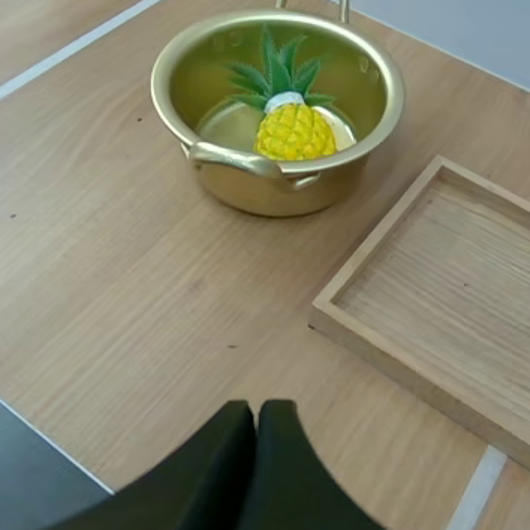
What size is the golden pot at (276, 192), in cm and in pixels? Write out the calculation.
True span ≈ 15.6 cm
Edge pixels: (230, 14), (343, 197)
Span in pixels = √((343 − 230)² + (197 − 14)²) = 215 px
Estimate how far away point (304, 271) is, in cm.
38.1
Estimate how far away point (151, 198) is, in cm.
40.5
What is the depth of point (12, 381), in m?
0.323
